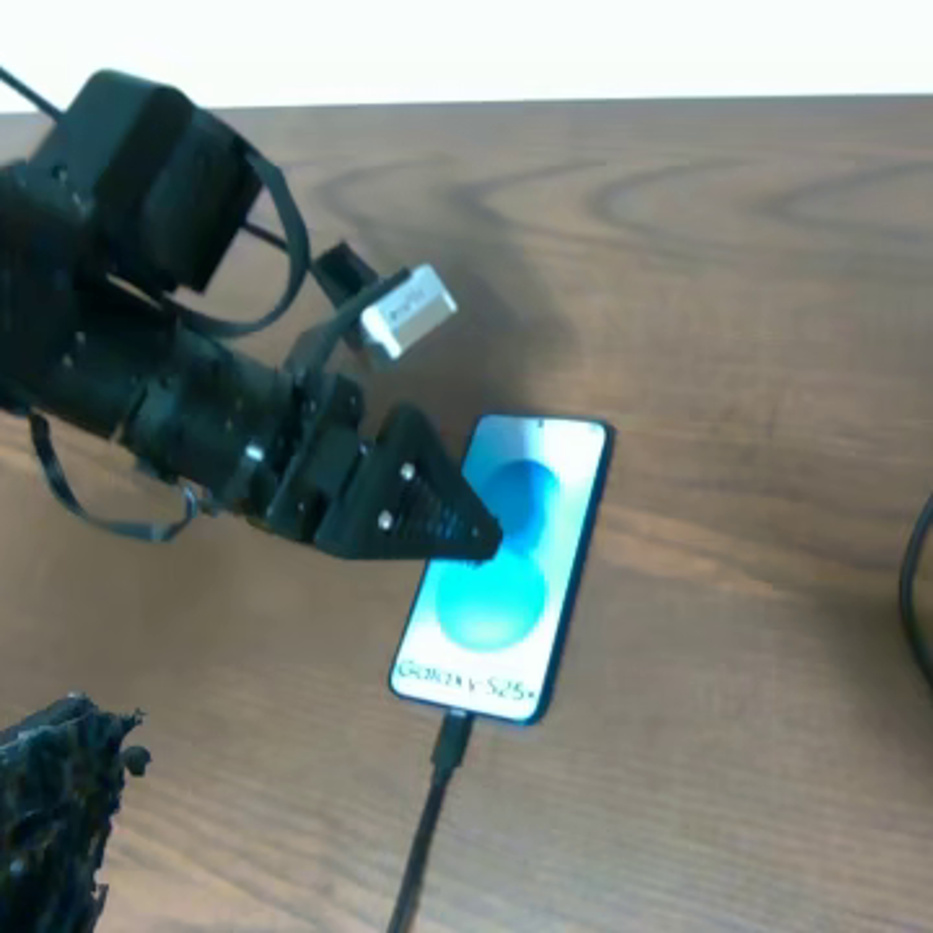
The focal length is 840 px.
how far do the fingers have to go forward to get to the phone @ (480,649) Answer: Approx. 9.8 in
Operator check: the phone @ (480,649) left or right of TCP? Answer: Left
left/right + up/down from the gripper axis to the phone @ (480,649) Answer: 0.7 in left / 6.7 in down
